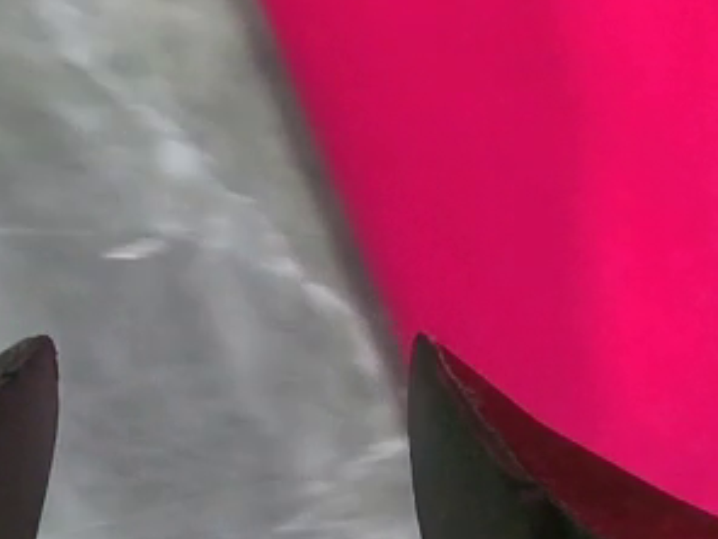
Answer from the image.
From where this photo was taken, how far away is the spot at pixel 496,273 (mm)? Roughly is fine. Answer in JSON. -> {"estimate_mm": 201}
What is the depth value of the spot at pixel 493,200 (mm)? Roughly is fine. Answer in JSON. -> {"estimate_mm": 192}
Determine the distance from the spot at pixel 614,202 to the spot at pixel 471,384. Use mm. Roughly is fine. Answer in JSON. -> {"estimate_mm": 89}
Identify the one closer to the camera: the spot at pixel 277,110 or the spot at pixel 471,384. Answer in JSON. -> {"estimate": "spot at pixel 471,384"}
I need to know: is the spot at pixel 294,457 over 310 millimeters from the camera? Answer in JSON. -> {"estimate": false}
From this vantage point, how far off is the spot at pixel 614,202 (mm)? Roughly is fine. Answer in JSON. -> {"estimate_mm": 199}
